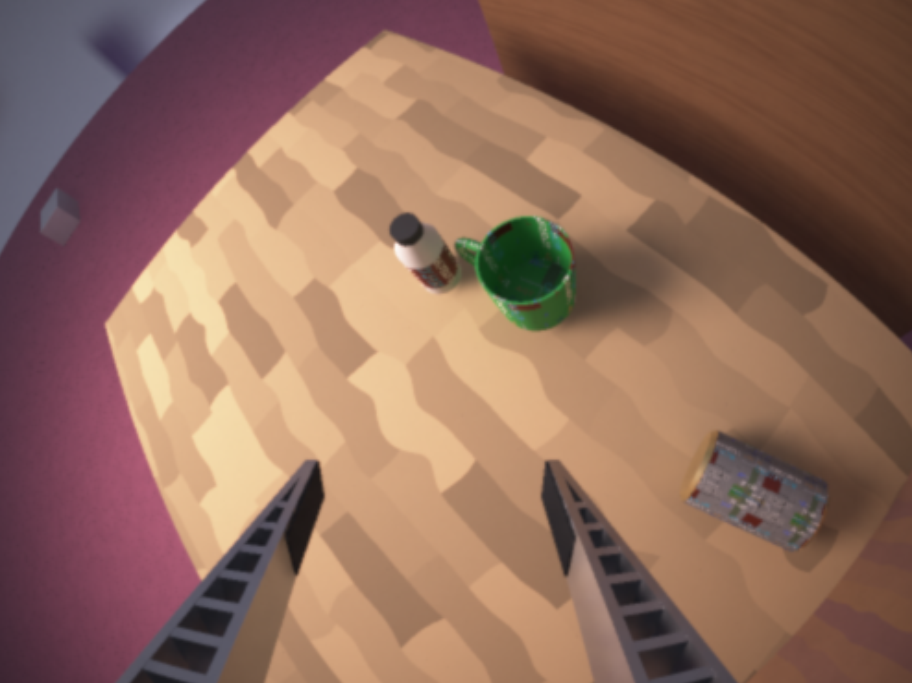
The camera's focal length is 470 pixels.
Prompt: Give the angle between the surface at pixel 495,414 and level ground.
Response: Approximately 0 degrees.

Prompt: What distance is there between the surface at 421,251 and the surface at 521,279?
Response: Approximately 11.1 centimeters.

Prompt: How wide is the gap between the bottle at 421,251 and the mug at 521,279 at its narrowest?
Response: Approximately 0.8 centimeters.

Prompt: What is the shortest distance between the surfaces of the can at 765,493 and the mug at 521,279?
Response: Approximately 17.3 centimeters.

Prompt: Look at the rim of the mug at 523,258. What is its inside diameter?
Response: Approximately 8.4 centimeters.

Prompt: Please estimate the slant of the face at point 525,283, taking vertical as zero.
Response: Approximately 90 degrees.

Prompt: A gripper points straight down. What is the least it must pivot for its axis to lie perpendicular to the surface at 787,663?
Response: Approximately 90 degrees.

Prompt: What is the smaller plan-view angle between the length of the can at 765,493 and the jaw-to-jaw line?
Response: Approximately 31 degrees.

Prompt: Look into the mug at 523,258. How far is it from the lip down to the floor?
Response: Approximately 7.4 centimeters.

